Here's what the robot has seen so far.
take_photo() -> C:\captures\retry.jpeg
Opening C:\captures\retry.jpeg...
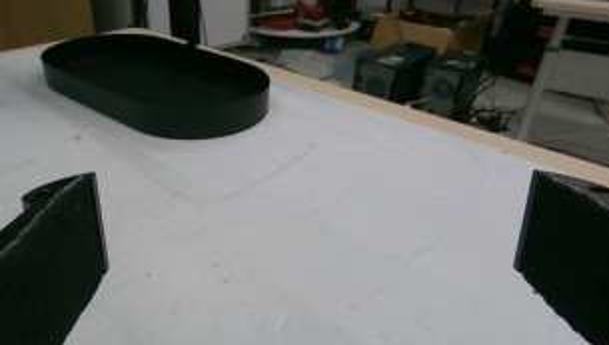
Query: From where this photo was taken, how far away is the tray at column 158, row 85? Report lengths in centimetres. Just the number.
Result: 48.9
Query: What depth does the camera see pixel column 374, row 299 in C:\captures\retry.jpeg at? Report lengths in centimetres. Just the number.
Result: 23.9
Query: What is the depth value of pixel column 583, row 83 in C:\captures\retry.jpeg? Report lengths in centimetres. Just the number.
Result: 163.1
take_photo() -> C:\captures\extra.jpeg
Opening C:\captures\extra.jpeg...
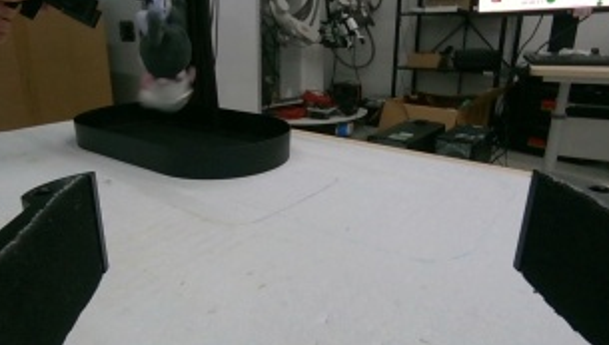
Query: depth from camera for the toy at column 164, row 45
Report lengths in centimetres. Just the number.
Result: 47.3
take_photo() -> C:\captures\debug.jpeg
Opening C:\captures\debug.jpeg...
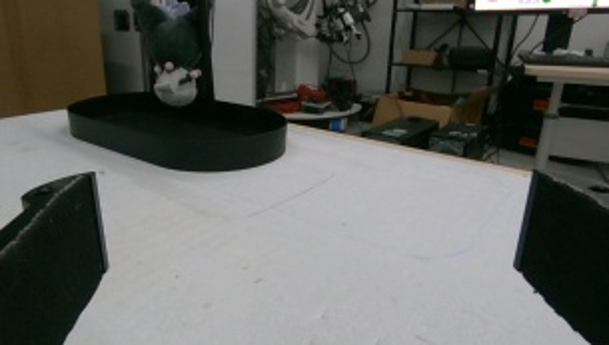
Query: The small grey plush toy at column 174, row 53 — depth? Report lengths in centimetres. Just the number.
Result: 49.1
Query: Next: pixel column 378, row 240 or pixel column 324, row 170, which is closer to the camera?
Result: pixel column 378, row 240
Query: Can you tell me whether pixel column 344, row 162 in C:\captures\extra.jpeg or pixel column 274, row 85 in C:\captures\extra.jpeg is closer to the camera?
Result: pixel column 344, row 162 in C:\captures\extra.jpeg
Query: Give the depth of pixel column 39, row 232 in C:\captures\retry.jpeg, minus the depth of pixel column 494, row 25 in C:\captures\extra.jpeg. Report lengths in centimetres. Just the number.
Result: -288.3
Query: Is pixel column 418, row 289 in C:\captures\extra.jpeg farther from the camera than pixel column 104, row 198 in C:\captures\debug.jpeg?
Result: No
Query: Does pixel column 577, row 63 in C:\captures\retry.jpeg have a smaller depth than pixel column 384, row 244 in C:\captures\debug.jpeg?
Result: No
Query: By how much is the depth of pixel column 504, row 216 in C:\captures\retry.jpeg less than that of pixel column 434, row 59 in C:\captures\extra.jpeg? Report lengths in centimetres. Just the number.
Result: 266.6
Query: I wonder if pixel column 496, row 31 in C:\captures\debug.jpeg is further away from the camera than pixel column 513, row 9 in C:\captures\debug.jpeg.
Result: Yes
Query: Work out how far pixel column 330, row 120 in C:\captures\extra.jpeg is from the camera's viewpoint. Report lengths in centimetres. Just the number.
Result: 308.1
